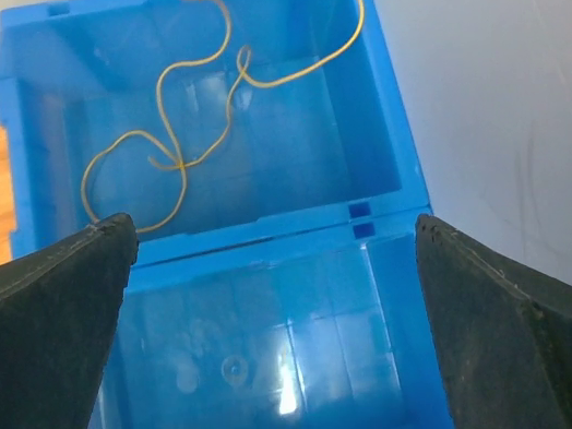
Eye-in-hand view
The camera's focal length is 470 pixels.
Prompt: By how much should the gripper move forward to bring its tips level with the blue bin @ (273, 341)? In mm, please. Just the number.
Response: 35

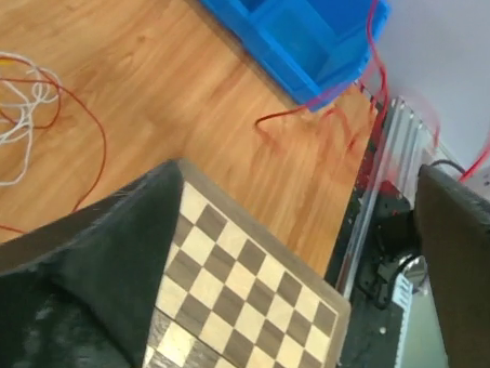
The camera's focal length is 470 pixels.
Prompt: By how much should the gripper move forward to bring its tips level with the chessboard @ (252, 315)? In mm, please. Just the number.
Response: 64

